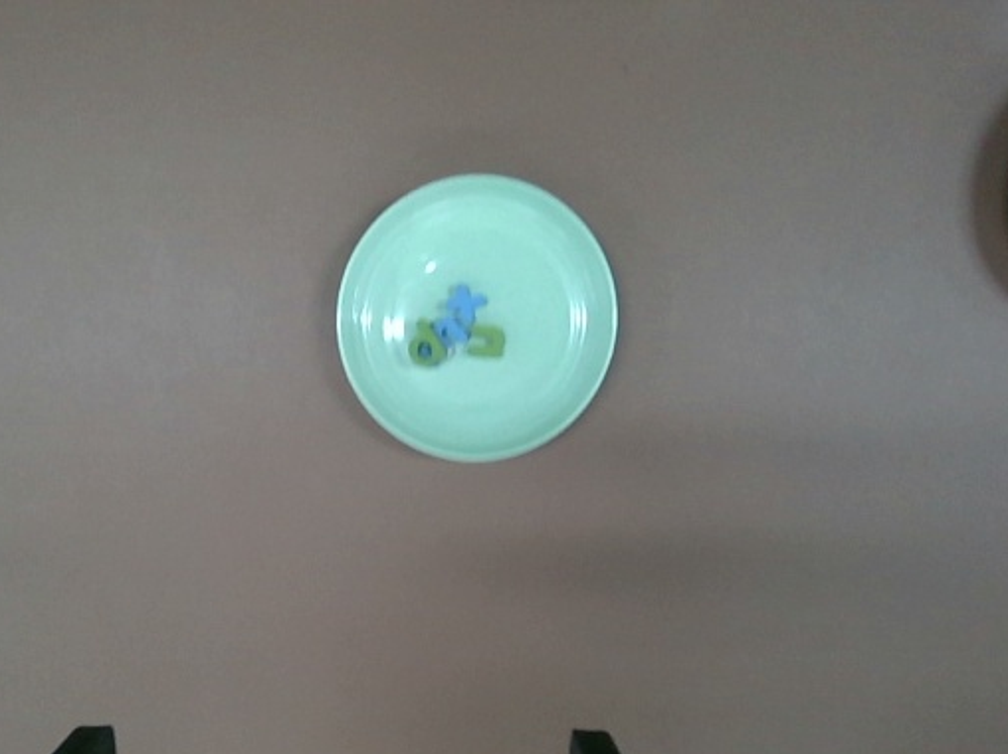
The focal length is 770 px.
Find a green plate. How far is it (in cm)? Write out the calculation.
Location: (478, 297)
Edges: (476, 175), (476, 460)
Span in the image = 460 - 175 = 285 px
Physical span ~ 20.1 cm
Distance from the camera = focal length * physical span / span in the image = 770 * 20.1 / 285 = 54.3 cm
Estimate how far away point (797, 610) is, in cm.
60.0
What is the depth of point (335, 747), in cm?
62.5
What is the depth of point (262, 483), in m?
0.60
